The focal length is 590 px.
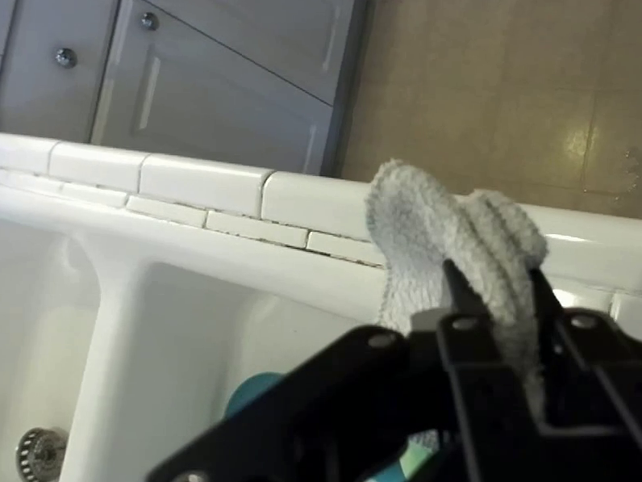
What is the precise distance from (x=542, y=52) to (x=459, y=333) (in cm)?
146.5

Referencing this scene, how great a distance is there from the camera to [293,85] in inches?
57.75

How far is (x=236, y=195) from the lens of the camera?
0.510 metres

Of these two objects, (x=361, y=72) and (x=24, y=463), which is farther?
(x=361, y=72)

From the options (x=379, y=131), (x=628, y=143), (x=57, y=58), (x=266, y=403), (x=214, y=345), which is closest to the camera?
(x=266, y=403)

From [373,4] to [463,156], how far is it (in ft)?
1.877

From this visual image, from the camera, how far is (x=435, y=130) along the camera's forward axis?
1.559 m

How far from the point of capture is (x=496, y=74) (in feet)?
4.829

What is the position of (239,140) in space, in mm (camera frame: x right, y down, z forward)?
(-179, -224, 1342)

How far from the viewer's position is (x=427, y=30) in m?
1.608

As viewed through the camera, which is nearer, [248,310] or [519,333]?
[519,333]

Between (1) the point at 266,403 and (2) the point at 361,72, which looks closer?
(1) the point at 266,403

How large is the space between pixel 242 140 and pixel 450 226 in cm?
122.9

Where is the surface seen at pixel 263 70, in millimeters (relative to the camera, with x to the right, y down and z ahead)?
(-129, -390, 1367)

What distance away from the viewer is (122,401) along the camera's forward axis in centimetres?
63.7

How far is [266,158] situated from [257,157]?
0.032 meters

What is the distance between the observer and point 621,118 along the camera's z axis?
4.184 ft

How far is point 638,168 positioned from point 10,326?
1.237m

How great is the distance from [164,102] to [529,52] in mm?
881

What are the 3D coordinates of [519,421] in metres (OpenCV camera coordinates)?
(0.030, 0.027, 0.088)

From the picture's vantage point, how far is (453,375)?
3.96 inches

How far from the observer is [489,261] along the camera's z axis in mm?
148

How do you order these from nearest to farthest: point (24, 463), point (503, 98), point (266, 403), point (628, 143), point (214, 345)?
point (266, 403)
point (214, 345)
point (24, 463)
point (628, 143)
point (503, 98)
